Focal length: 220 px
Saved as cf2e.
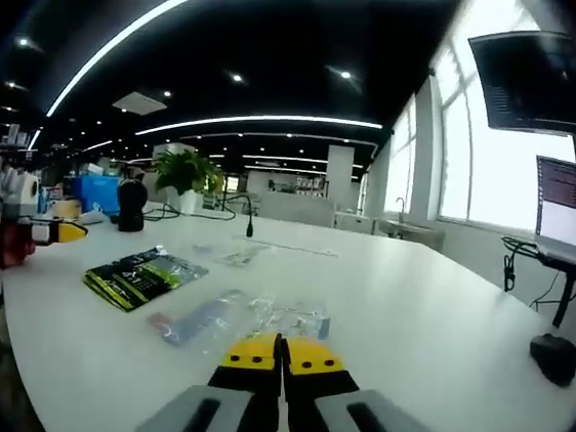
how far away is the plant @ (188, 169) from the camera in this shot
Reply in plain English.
The camera is separated from the plant @ (188, 169) by 89.3 cm.
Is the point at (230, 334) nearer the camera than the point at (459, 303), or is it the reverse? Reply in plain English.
Comparing the point at (230, 334) with the point at (459, 303), the nearer to the camera is the point at (230, 334).
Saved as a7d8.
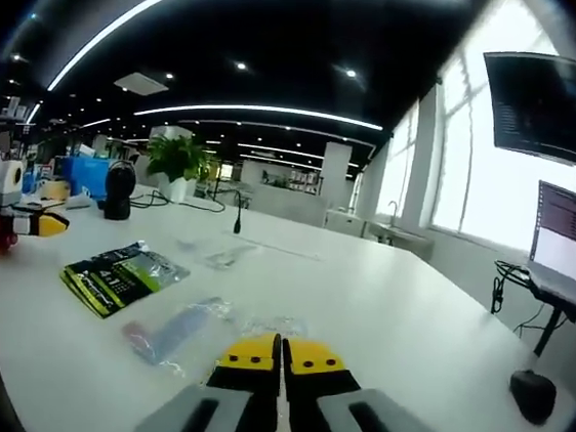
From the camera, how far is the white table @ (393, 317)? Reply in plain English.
The camera is separated from the white table @ (393, 317) by 28.0 cm.
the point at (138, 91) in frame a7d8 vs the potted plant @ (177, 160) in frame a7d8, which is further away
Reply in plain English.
Given the point at (138, 91) in frame a7d8 and the potted plant @ (177, 160) in frame a7d8, the farther one from the lens is the point at (138, 91) in frame a7d8.
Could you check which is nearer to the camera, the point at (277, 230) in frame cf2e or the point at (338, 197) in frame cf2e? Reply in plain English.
The point at (277, 230) in frame cf2e and the point at (338, 197) in frame cf2e differ in depth, and the closer of them is the point at (277, 230) in frame cf2e.
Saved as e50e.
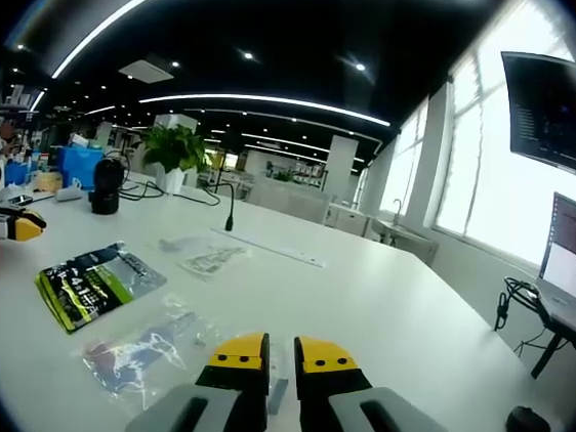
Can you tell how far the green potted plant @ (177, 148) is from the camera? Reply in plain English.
The green potted plant @ (177, 148) lies at roughly 80.1 cm from the camera.
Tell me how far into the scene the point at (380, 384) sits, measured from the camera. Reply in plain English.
The image puts the point at (380, 384) at a depth of 15.8 cm.
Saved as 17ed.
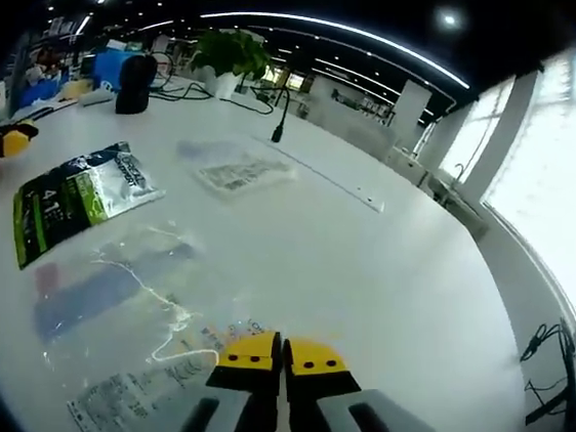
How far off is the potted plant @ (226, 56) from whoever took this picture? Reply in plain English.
The potted plant @ (226, 56) has a depth from the camera of 62.5 cm.
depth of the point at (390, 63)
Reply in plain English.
The distance from the camera to the point at (390, 63) is 358.7 cm.
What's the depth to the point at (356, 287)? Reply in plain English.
The camera depth at the point at (356, 287) is 18.6 cm.
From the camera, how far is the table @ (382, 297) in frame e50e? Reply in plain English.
The range from the camera to the table @ (382, 297) in frame e50e is 37.2 cm.
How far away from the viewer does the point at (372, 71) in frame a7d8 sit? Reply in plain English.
The image puts the point at (372, 71) in frame a7d8 at a depth of 236.4 cm.
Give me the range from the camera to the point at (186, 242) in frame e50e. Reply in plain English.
Looking through the camera, the point at (186, 242) in frame e50e is about 39.2 cm away.
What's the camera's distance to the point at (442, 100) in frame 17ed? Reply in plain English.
The range from the camera to the point at (442, 100) in frame 17ed is 354.4 cm.
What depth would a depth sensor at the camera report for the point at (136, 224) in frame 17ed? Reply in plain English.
The distance between the camera and the point at (136, 224) in frame 17ed comes out to 14.6 cm.
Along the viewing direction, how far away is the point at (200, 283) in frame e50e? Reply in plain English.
The point at (200, 283) in frame e50e has a depth from the camera of 27.3 cm.
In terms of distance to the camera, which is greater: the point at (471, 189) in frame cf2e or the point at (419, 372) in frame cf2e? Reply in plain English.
Of the point at (471, 189) in frame cf2e and the point at (419, 372) in frame cf2e, the more distant from the viewpoint is the point at (471, 189) in frame cf2e.
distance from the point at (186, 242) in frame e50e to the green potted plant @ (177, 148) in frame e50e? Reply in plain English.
The real-world distance between the point at (186, 242) in frame e50e and the green potted plant @ (177, 148) in frame e50e is approximately 59.4 cm.
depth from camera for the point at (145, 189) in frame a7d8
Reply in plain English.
Relative to the camera, the point at (145, 189) in frame a7d8 sits at a depth of 108.7 cm.
